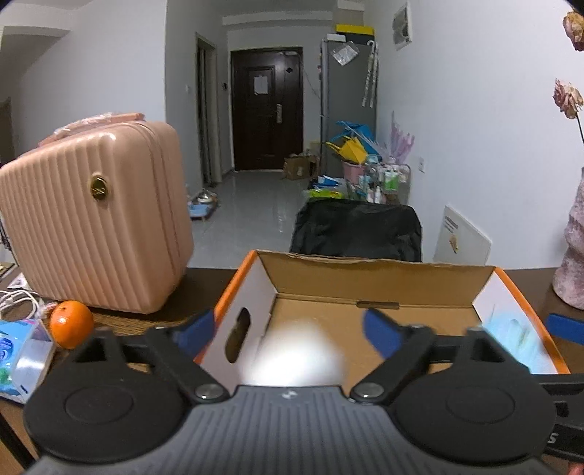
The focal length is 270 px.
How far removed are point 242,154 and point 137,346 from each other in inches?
185.18

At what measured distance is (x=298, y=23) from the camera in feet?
10.714

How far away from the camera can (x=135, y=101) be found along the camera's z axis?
2.030m

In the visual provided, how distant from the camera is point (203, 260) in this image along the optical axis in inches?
75.73

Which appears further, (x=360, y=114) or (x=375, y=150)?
(x=360, y=114)

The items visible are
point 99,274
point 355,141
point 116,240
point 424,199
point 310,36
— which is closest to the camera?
point 116,240

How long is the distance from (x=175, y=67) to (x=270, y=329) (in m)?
2.810

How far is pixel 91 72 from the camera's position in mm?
1829

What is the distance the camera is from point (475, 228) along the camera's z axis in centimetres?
96.3

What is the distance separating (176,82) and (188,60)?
43.4 centimetres

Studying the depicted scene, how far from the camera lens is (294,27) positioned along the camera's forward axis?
3.349 metres

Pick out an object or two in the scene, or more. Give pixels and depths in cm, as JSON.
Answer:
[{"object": "open box", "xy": [379, 281], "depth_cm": 32.9}]

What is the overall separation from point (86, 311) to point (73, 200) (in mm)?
137

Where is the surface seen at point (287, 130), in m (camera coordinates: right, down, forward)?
(-0.053, -1.880, 4.252)

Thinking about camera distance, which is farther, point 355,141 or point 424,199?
point 355,141

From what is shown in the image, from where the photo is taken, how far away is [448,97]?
1087 millimetres

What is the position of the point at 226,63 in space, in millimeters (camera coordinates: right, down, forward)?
(-1035, -2926, 3621)

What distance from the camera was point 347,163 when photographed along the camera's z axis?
2.439 metres
